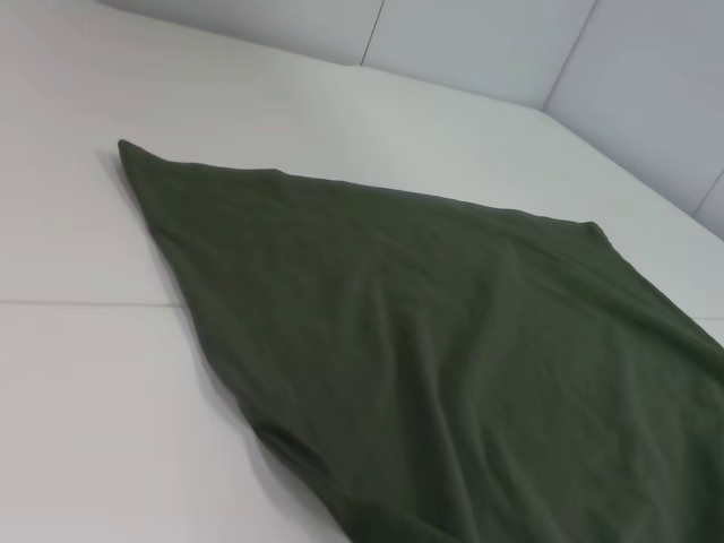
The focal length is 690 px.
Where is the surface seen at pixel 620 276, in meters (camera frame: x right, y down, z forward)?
(0.259, 0.000, 0.676)

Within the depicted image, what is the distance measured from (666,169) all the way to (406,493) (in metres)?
0.908

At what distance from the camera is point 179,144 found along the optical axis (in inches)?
22.74

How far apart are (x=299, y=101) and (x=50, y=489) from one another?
596mm

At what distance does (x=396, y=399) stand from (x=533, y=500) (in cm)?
8.8

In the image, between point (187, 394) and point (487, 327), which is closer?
point (187, 394)

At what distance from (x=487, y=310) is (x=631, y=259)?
1.018ft

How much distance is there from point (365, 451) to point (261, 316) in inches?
4.34

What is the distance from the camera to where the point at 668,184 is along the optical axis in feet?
3.499

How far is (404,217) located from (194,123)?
0.208 meters

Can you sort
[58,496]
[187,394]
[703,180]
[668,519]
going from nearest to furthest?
[58,496] → [187,394] → [668,519] → [703,180]

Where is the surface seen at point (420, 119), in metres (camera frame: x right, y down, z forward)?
(0.086, -0.208, 0.912)

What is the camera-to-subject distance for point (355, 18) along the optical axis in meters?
0.982

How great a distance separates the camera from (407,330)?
1.495ft

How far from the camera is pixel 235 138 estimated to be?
631 mm

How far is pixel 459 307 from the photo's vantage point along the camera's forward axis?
1.670 feet

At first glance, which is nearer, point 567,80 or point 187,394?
point 187,394

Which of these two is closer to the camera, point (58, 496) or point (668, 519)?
point (58, 496)

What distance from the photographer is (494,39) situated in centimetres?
111.1

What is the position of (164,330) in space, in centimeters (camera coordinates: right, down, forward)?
(-10.2, 2.9, 37.3)

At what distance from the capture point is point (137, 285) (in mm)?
396

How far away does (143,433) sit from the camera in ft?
1.012

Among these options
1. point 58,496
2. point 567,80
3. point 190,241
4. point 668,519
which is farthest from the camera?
point 567,80
